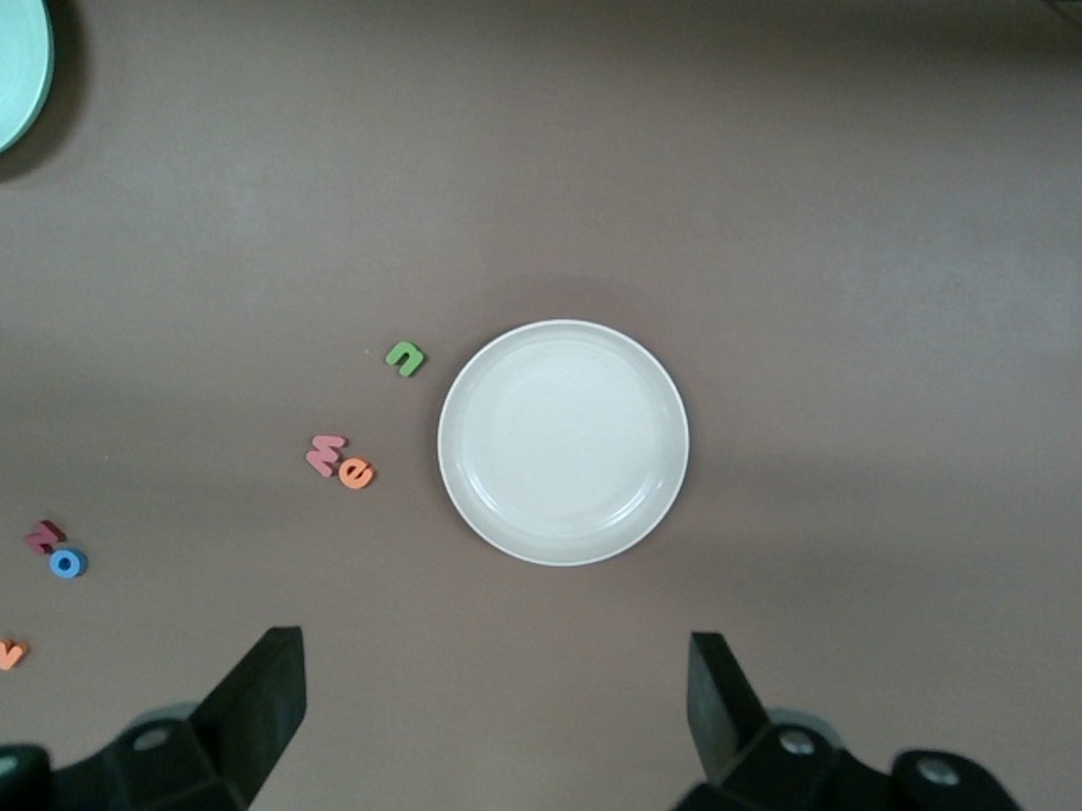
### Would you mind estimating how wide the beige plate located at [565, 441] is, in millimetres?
199 mm

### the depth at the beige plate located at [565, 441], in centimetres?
53.6 cm

